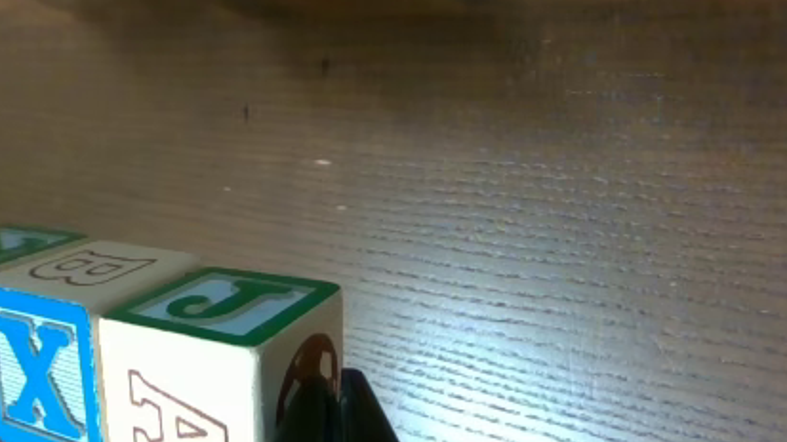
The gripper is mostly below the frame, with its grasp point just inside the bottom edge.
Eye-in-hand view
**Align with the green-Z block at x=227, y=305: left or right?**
left

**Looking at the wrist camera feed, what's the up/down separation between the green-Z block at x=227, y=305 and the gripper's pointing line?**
up 0.013 m

